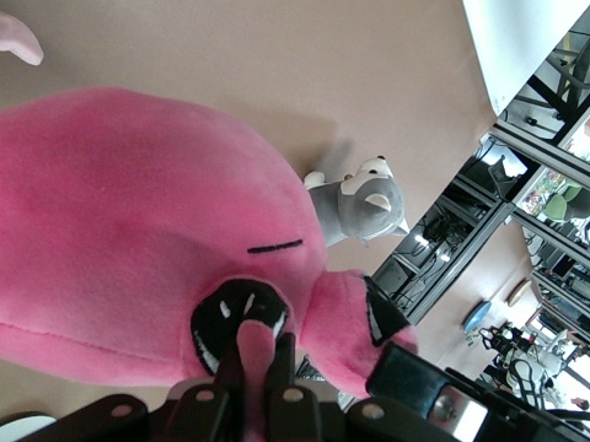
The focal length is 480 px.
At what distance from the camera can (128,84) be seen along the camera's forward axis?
1.621 feet

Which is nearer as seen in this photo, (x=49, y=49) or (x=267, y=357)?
(x=267, y=357)

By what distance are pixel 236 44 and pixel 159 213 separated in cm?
42.2

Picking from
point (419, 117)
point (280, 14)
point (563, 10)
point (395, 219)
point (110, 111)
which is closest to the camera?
point (110, 111)

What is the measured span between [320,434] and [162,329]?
0.09 metres

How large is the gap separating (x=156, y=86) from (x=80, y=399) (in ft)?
1.71

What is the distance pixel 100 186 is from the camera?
18.2 centimetres

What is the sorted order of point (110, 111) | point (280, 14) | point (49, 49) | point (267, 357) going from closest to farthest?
point (267, 357), point (110, 111), point (49, 49), point (280, 14)

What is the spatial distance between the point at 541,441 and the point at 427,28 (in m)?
0.70

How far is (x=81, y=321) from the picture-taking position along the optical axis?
0.17 meters

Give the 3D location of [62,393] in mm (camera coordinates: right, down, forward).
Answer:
(-347, 257, 715)

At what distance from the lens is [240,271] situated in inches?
7.49

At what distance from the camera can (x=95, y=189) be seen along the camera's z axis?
7.13 inches

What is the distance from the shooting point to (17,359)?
0.17 meters

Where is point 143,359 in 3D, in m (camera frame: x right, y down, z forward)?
(-0.055, 0.050, 0.173)

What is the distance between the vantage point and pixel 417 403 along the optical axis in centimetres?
21.7

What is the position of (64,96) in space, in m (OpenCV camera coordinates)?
(-0.098, -0.053, 0.198)

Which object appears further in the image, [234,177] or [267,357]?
[234,177]

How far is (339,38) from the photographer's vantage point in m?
0.66

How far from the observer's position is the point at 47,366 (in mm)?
171

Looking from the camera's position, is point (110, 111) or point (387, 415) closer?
point (387, 415)

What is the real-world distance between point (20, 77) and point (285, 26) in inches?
12.14

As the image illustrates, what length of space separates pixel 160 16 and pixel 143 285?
1.266 ft
